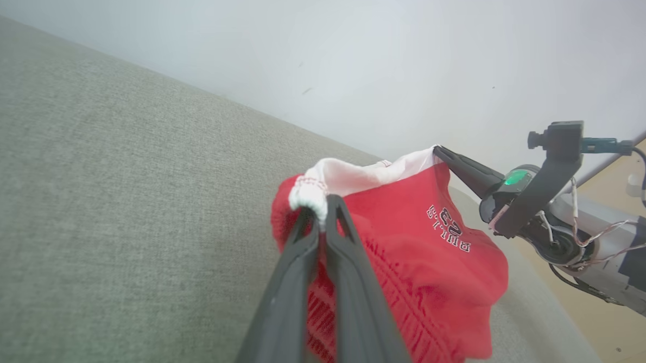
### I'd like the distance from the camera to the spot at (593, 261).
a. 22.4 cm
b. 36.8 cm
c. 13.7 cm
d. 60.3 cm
a

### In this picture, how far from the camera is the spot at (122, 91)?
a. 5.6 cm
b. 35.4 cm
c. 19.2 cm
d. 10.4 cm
c

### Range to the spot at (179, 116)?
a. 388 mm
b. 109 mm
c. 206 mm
c

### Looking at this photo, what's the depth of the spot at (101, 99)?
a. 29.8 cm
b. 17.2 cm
b

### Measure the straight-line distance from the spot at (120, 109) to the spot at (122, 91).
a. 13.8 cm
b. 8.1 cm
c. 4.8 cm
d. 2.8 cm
d

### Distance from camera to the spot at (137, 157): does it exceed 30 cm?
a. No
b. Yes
a

